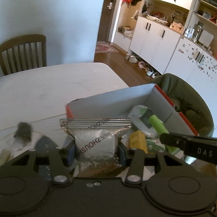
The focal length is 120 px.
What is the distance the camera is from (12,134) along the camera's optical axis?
0.254m

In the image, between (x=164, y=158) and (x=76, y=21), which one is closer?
(x=164, y=158)

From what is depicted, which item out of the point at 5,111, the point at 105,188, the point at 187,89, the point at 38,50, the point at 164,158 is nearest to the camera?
the point at 105,188

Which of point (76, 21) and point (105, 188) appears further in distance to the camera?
point (76, 21)

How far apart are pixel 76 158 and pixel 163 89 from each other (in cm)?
68.6

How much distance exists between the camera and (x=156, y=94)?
0.357 meters

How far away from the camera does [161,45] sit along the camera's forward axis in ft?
5.440

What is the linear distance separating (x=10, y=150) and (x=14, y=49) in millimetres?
895

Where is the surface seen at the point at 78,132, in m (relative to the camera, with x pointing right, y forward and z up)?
(-0.030, 0.123, -0.025)

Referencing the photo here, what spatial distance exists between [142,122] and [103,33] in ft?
9.168

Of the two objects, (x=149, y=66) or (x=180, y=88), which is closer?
(x=180, y=88)

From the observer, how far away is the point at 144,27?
5.786 feet

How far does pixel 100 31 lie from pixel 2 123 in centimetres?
280.6

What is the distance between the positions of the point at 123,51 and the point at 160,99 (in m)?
2.399

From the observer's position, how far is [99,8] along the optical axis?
87.9 centimetres

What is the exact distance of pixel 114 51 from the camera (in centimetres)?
242.9

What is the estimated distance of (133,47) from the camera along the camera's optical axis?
2.175 meters

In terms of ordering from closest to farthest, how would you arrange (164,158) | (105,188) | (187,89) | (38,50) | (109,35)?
(105,188) < (164,158) < (187,89) < (38,50) < (109,35)

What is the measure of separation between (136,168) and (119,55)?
255.0cm

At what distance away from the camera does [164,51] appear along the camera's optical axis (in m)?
1.649

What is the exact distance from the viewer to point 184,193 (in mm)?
42

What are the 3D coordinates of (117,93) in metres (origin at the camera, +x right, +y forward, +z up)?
(0.021, 0.292, 0.036)

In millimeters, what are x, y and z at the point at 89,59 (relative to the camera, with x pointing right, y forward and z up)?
(-197, 1267, 530)
